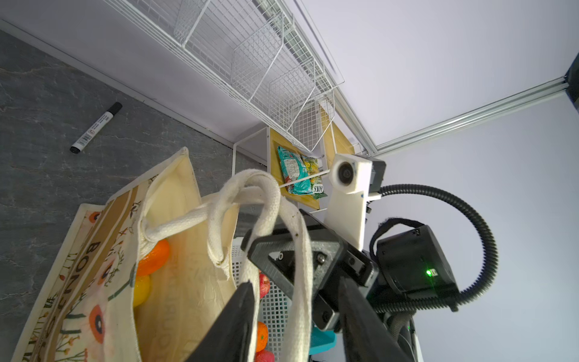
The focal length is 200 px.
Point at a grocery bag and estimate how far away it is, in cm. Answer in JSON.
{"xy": [83, 325], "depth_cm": 18.3}
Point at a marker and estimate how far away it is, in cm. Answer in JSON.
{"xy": [79, 145], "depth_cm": 37.1}
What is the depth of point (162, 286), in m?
0.336
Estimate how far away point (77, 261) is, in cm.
29.8
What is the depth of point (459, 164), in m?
0.714
